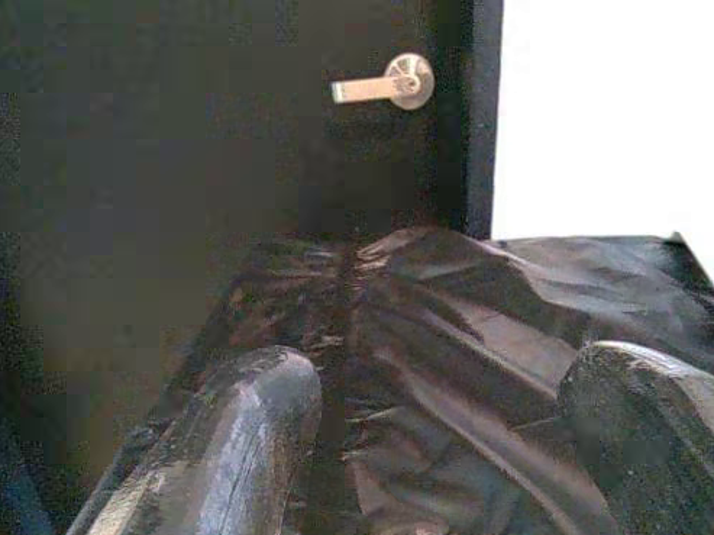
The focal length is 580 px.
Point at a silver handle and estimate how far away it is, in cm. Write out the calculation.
Location: (387, 84)
Edge pixels: (333, 81), (433, 81)
Apparent size = 433 - 333 = 100 px
Physical size: about 13.0 cm
Depth = focal length * physical size / apparent size = 580 * 13.0 / 100 = 75.4 cm
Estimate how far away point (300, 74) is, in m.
0.744
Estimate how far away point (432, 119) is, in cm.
77.0
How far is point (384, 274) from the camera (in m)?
0.539
